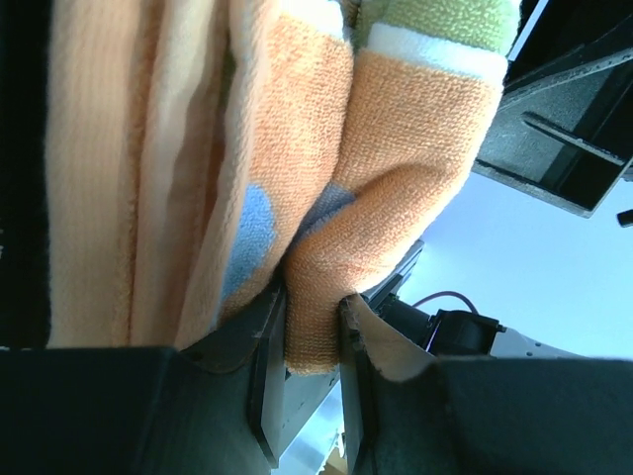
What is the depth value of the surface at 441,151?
11 cm
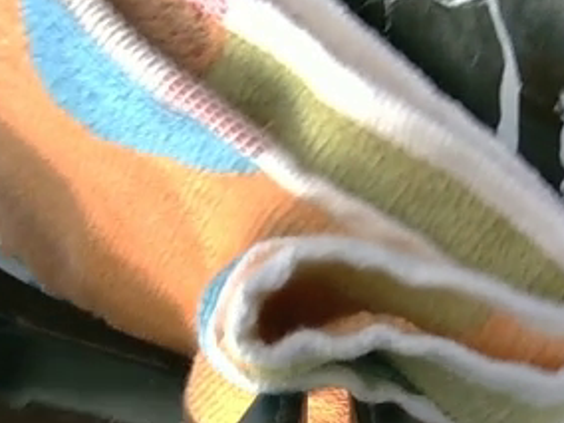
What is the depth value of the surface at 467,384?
11 cm
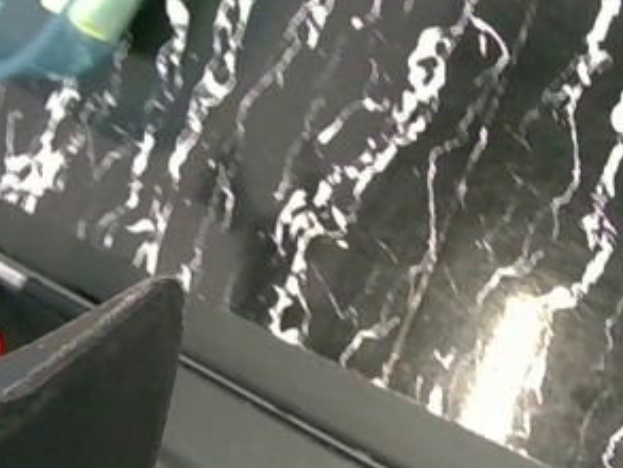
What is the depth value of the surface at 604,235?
40 cm
